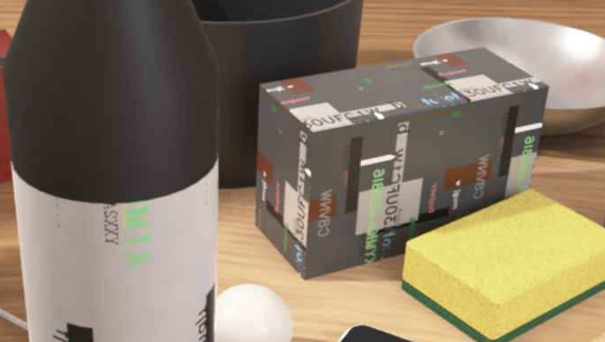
[request] Depth estimate for the box at (390, 154), please. Roughly is fine.
[reply] 56 centimetres.
[request] Check whether the distance from the camera to the spot at (124, 308) exceeds 70 centimetres. Yes or no?
[reply] No.
[request] In this picture, how far from the camera is the ball at (251, 328)? Roughly is fine.
[reply] 48 centimetres.
[request] How far is the box at (390, 154) away from the ball at (251, 328)? Roughly is fine.
[reply] 14 centimetres.
[request] Quick one: the spot at (354, 55) nearer the lens than the spot at (270, 141)? Yes or no?
[reply] No.
